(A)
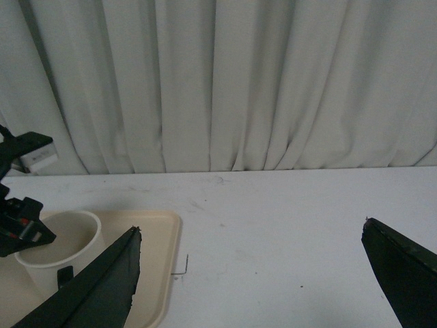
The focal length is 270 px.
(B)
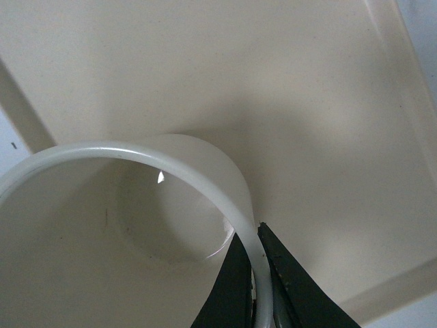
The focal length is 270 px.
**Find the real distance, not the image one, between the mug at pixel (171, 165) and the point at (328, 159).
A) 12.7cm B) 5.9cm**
A)

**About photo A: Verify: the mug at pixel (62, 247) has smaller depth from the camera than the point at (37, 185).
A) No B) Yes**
B)

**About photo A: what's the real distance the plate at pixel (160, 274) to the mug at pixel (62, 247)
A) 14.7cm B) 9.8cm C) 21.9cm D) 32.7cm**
A)

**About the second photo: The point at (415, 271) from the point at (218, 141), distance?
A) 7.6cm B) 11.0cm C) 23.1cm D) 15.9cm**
D)

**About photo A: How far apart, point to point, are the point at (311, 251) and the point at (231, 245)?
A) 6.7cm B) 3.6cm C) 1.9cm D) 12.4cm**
D)

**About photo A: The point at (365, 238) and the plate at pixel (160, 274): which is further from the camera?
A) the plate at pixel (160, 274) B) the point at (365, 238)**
A)

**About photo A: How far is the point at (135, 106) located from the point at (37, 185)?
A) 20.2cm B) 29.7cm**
B)

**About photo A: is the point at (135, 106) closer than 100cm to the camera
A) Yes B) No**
A)

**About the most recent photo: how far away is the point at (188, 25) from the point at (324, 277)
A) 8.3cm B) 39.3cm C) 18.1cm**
C)

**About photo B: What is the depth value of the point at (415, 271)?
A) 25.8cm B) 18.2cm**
B)

